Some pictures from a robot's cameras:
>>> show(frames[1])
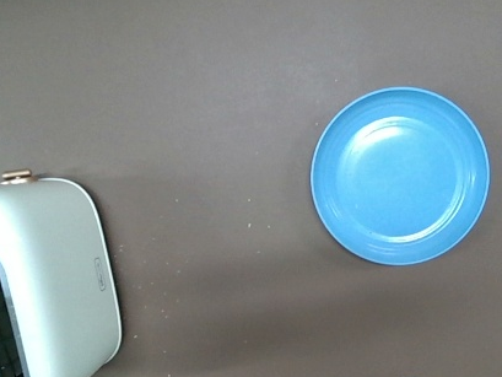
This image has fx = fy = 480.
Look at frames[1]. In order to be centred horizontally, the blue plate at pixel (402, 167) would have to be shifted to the left.
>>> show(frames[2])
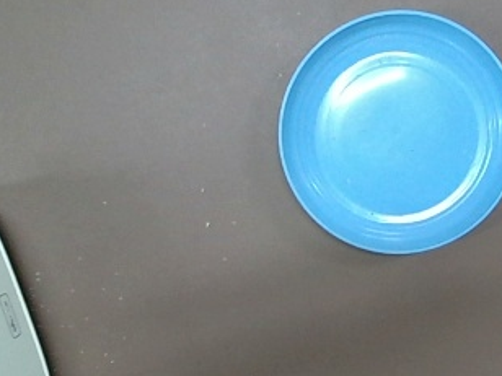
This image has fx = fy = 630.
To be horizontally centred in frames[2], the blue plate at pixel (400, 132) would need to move left.
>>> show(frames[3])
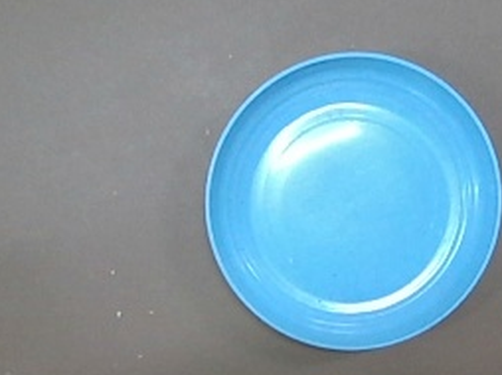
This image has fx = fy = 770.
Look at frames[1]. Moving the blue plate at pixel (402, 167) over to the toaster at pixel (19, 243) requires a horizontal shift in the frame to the left.
